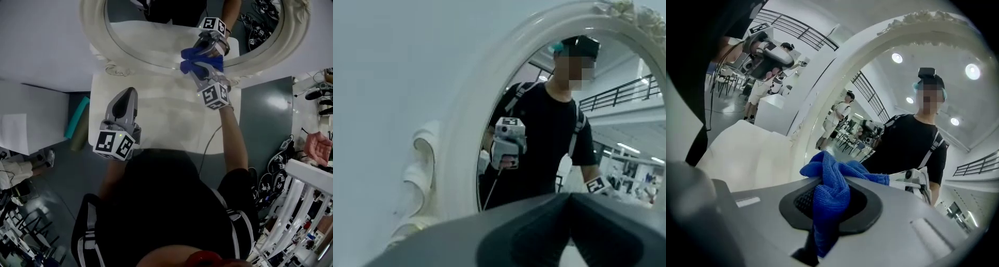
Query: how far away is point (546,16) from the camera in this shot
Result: approximately 216 mm
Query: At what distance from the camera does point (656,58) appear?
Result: approximately 230 mm
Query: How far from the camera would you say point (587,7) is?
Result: approximately 210 mm
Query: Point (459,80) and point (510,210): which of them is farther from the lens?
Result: point (459,80)
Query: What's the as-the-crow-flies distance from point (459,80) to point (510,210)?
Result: approximately 199 mm
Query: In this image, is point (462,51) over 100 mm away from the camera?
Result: yes
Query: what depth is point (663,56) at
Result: approximately 213 mm
